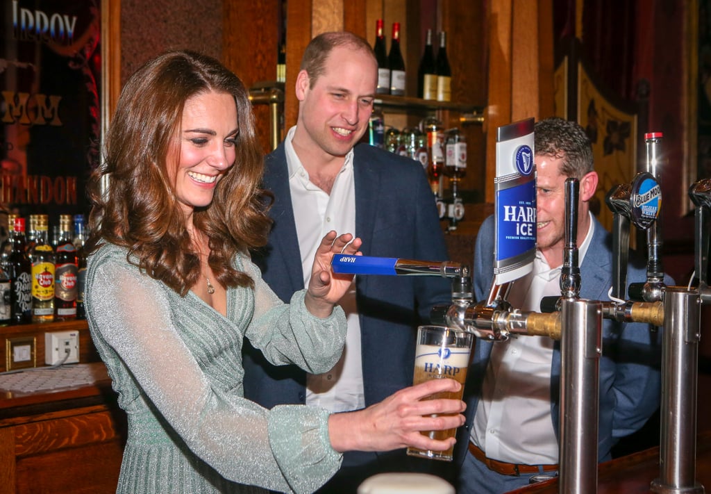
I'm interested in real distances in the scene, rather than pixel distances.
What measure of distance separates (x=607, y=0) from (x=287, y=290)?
4169 mm

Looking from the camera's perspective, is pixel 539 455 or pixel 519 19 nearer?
pixel 539 455

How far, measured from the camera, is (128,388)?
1567mm

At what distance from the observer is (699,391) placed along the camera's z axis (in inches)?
182

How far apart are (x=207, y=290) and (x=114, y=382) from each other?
28 cm

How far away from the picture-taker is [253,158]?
190 centimetres

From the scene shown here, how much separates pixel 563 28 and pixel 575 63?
29cm

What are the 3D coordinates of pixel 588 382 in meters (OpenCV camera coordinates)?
(0.33, 0.19, 1.05)

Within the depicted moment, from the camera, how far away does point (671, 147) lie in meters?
5.68

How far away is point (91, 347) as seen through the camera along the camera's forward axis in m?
2.89

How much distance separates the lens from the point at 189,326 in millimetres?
1566

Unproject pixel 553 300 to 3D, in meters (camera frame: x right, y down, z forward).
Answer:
(0.32, 0.09, 1.21)

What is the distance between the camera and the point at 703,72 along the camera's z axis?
559 centimetres

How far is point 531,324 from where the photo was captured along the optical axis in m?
1.10

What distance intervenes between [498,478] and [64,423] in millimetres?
1392

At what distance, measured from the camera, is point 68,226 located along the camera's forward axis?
2.95 m

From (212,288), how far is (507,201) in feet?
3.01

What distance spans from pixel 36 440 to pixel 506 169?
1.94m

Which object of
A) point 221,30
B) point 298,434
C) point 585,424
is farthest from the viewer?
point 221,30

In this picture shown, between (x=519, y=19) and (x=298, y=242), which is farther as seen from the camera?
(x=519, y=19)

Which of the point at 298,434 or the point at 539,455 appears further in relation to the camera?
the point at 539,455

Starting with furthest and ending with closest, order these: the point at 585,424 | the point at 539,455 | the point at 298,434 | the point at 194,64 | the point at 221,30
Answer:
the point at 221,30, the point at 539,455, the point at 194,64, the point at 298,434, the point at 585,424

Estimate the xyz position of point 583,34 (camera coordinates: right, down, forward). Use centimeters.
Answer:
(167, -156, 543)
